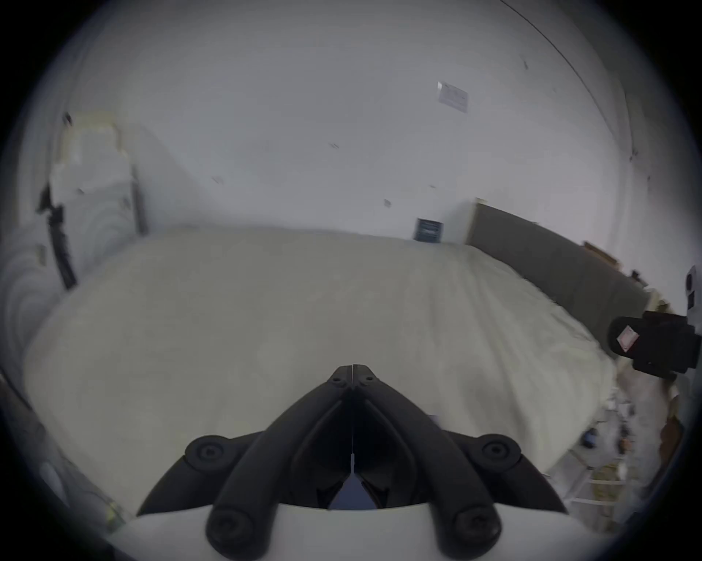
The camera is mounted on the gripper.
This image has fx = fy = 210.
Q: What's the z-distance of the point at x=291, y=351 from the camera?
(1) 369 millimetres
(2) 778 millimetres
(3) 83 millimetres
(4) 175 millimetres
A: (1) 369 millimetres
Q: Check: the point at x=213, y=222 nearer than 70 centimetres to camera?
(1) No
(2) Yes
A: (1) No
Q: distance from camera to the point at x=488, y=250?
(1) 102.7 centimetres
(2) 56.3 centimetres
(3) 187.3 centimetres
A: (1) 102.7 centimetres
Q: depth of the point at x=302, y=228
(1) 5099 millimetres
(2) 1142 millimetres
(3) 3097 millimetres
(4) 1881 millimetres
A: (2) 1142 millimetres
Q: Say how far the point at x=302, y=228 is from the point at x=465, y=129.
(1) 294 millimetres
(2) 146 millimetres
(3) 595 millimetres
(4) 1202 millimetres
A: (4) 1202 millimetres
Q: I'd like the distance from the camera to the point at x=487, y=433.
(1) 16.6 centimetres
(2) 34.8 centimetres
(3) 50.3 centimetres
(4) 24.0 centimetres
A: (4) 24.0 centimetres
